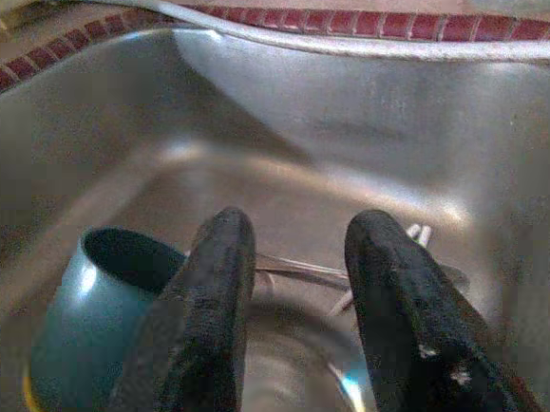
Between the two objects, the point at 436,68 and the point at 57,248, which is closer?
the point at 436,68

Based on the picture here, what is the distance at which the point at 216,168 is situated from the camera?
1.340 feet

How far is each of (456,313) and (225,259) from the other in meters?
0.04

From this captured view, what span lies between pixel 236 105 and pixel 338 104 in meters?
0.11

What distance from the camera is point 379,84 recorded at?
264 millimetres

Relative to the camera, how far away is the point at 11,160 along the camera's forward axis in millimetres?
317

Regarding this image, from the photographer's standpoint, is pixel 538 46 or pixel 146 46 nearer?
pixel 538 46

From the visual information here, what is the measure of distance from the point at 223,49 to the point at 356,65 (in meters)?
0.12

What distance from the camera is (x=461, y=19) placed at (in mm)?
229

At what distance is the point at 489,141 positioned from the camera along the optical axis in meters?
0.24

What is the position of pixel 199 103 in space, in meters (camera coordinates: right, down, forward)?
(-0.075, -0.102, 0.382)

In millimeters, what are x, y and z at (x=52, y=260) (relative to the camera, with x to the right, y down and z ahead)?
(-202, 50, 345)

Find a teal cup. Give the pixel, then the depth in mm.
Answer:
(104, 309), 193 mm

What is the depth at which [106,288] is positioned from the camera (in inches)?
7.59

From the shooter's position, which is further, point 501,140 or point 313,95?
point 313,95

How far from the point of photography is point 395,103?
0.881 feet

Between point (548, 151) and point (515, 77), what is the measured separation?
0.141 ft

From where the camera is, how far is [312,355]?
26.7 cm
